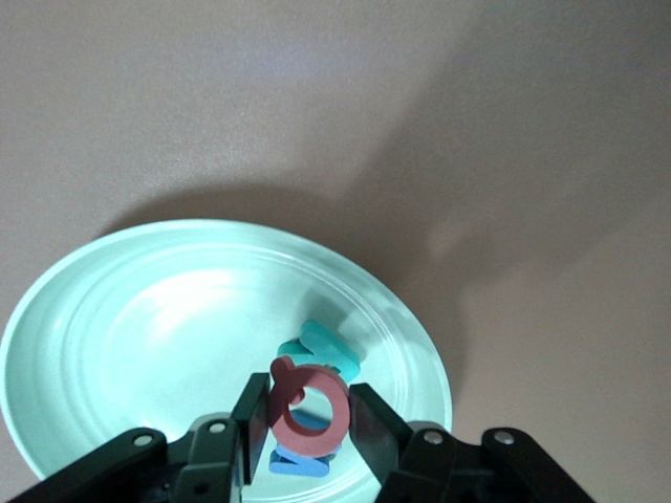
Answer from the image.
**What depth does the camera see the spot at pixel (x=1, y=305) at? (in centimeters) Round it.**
19 centimeters.

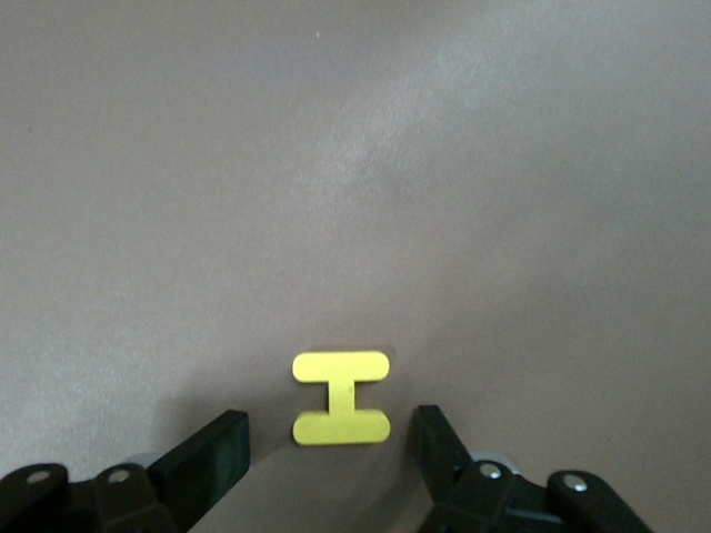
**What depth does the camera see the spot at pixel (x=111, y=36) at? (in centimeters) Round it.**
15 centimeters.

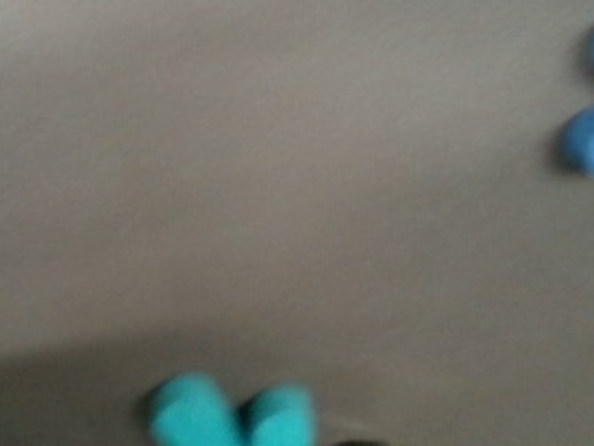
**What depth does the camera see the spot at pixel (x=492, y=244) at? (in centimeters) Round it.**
14 centimeters.

